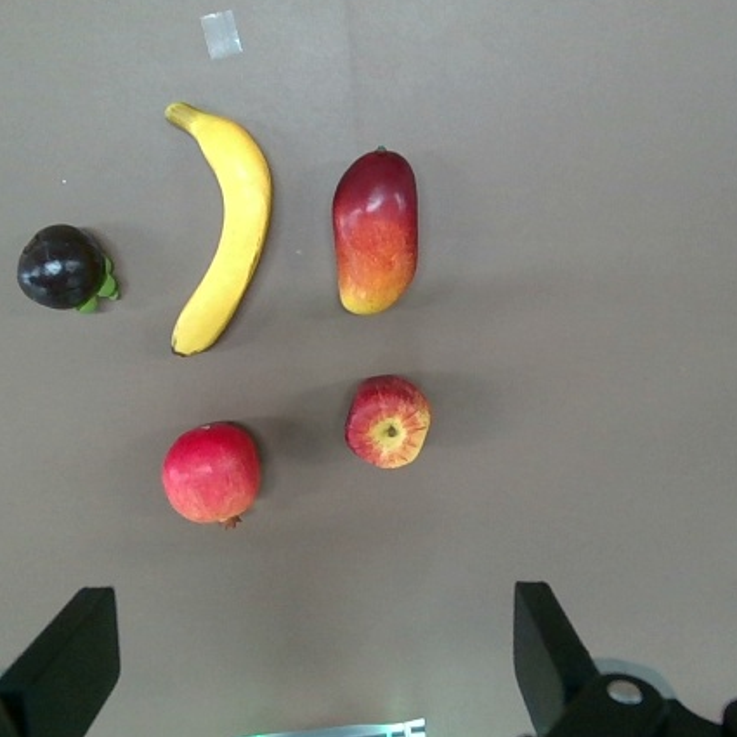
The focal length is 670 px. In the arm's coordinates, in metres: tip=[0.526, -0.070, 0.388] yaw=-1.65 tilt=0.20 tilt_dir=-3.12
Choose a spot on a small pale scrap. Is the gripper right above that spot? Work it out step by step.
Small pale scrap: at (221, 30)
Spot straight below the gripper: (338, 292)
Gap right in the picture: about -0.080 m
Gap up in the picture: about 0.191 m
Picture right, in the arm's axes = (cos(yaw), sin(yaw)) = (cos(-1.65), sin(-1.65)) = (-0.079, -0.997)
Picture up, in the arm's axes = (-sin(yaw), cos(yaw)) = (0.997, -0.079)
Move = gap right * picture right + gap up * picture up = -0.080 * (-0.079, -0.997) + 0.191 * (0.997, -0.079) = (0.197, 0.065) m
Target = tip + move = (0.526, -0.070) + (0.197, 0.065) = (0.723, -0.005) m
Length of the move = sqrt(0.197^2 + 0.065^2) = 0.207 m
Lined up (within 0.02 m)? 0.207 >= 0.02, so no
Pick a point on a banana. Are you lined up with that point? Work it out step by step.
Banana: at (240, 165)
Spot straight below the gripper: (338, 292)
Gap right in the picture: about -0.068 m
Gap up in the picture: about 0.096 m
Picture right, in the arm's axes = (cos(yaw), sin(yaw)) = (cos(-1.65), sin(-1.65)) = (-0.079, -0.997)
Picture up, in the arm's axes = (-sin(yaw), cos(yaw)) = (0.997, -0.079)
Move = gap right * picture right + gap up * picture up = -0.068 * (-0.079, -0.997) + 0.096 * (0.997, -0.079) = (0.101, 0.060) m
Target = tip + move = (0.526, -0.070) + (0.101, 0.060) = (0.627, -0.010) m
Length of the move = sqrt(0.101^2 + 0.060^2) = 0.117 m
Lined up (within 0.02 m)? 0.117 >= 0.02, so no
